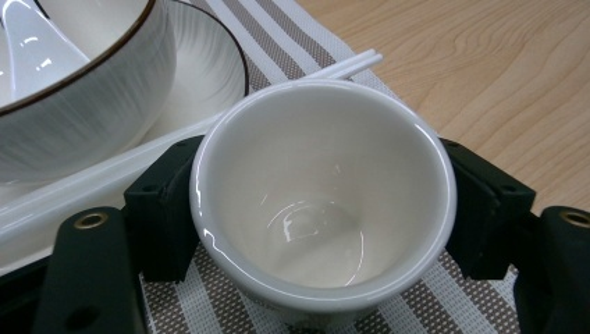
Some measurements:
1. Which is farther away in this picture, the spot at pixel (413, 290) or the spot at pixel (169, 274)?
the spot at pixel (413, 290)
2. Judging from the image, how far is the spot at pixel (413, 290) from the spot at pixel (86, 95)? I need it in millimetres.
137 mm
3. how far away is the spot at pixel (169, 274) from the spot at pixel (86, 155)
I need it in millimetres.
59 mm
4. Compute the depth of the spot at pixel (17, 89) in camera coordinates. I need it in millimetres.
135 mm
